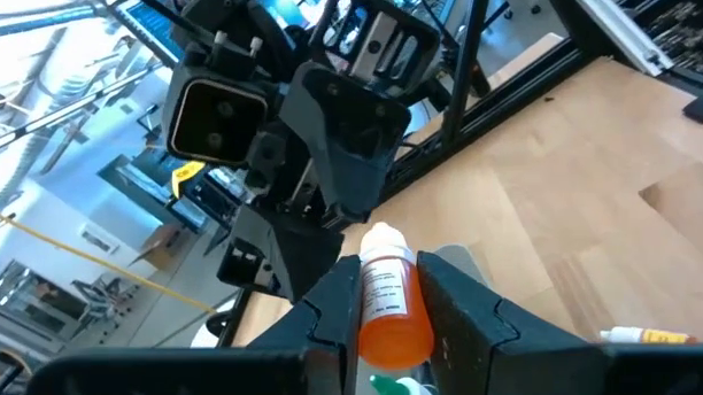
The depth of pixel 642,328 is 241 millimeters.
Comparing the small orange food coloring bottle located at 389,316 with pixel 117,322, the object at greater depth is pixel 117,322.
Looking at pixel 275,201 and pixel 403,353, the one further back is pixel 275,201.
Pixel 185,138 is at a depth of 194 millimeters.
